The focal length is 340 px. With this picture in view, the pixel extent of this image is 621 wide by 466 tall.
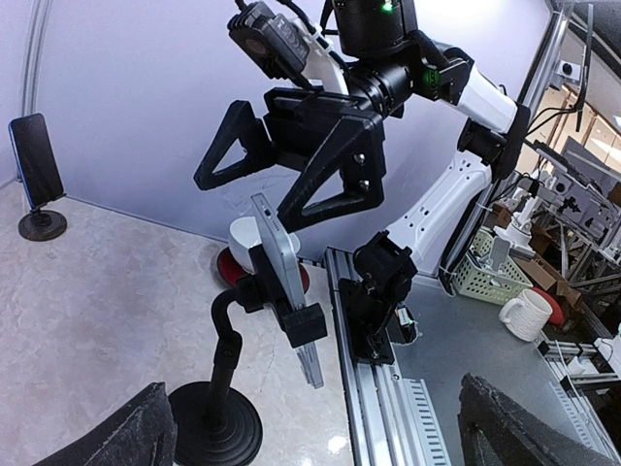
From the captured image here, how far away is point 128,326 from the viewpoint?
1.271 feet

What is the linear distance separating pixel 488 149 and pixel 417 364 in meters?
0.35

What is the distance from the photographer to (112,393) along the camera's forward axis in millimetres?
300

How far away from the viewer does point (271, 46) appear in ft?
0.61

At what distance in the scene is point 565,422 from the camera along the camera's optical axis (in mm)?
447

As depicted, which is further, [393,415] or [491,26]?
[491,26]

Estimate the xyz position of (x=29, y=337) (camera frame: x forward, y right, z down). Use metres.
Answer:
(0.301, -0.340, 0.125)

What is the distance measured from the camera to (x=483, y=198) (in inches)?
26.91

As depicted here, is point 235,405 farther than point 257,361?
No

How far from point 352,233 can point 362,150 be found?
1.782 feet

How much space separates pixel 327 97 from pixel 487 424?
0.22 meters

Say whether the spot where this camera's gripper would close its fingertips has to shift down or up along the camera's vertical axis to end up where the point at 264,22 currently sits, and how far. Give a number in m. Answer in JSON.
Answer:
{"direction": "up", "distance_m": 0.174}

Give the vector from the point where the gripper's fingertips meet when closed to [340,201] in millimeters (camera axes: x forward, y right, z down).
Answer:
(129, 17, -72)

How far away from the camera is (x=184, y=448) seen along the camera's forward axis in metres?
0.28

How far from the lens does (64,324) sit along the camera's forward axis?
0.34 m

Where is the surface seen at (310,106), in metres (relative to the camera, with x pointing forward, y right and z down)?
(0.227, -0.001, -0.088)

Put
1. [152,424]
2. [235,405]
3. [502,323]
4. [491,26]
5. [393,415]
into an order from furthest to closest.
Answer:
[502,323], [491,26], [393,415], [235,405], [152,424]

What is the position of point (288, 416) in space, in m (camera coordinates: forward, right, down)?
(0.359, -0.027, 0.213)

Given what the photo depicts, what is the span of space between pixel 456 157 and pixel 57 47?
783 mm

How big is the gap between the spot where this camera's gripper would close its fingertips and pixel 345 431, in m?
0.33

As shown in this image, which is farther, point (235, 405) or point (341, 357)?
point (341, 357)

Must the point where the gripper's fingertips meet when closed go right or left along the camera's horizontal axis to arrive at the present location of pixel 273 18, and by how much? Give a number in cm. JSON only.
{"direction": "left", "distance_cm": 2.4}

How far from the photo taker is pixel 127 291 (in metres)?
0.44

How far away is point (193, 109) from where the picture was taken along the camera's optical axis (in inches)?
22.94

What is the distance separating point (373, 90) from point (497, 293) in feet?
2.22

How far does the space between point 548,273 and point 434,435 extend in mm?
2968

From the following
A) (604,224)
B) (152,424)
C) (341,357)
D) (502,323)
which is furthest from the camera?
(604,224)
